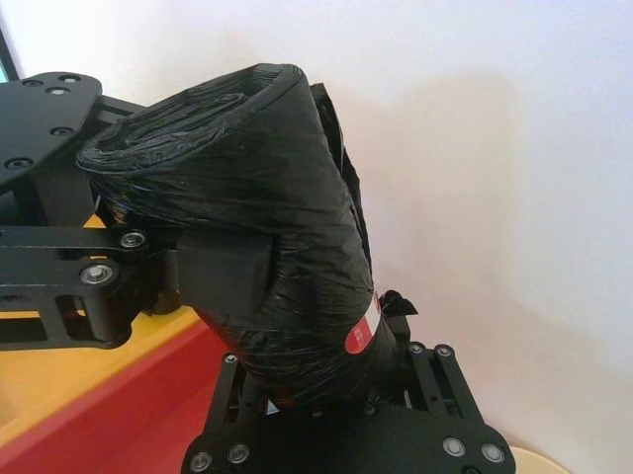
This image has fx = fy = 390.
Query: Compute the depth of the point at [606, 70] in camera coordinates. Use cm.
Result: 13.4
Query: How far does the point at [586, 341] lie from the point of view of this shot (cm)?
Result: 17.8
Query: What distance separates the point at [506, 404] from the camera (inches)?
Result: 8.6
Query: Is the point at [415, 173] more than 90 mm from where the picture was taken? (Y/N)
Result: Y
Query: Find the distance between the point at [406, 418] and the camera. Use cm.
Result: 10.8
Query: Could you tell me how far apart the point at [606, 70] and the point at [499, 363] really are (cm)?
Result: 15.1
